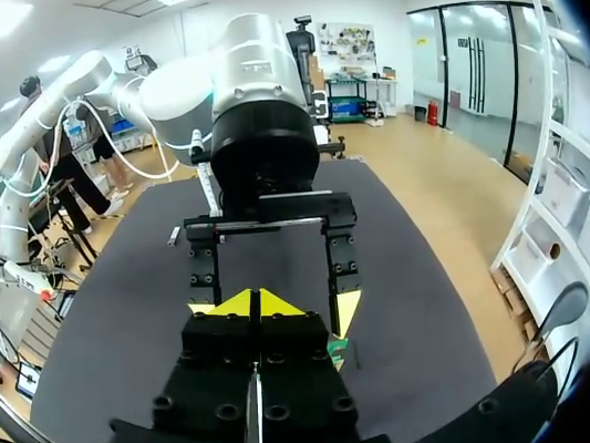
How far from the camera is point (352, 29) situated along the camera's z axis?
108.02 inches

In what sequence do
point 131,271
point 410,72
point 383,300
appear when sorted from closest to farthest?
point 383,300 < point 131,271 < point 410,72

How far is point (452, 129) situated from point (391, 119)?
44.66 inches

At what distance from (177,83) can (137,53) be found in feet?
13.61

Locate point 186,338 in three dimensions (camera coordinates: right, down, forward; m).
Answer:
(-0.037, 0.042, 0.069)

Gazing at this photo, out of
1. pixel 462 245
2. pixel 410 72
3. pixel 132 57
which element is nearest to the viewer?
pixel 462 245

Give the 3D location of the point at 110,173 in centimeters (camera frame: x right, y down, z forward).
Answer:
(-222.5, -56.5, 214.3)

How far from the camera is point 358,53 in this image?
3022 mm

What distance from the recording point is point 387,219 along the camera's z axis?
433 mm

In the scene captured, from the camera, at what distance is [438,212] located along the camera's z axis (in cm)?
157.6

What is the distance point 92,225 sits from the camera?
180.9cm

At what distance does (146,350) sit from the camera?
241 mm

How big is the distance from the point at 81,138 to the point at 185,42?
225.8 centimetres

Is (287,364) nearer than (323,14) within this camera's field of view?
Yes

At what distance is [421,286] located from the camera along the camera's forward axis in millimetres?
306

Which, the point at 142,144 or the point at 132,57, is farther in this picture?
the point at 142,144

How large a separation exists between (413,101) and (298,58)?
3018 mm

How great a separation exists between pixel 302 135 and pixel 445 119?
423.8 centimetres

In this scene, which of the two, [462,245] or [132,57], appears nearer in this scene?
[462,245]

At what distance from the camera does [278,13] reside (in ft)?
8.16

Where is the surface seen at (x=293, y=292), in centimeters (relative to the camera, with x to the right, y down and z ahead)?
(0.0, 10.3, 32.6)

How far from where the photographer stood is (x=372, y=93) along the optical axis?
345.8cm

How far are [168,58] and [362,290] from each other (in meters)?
4.09
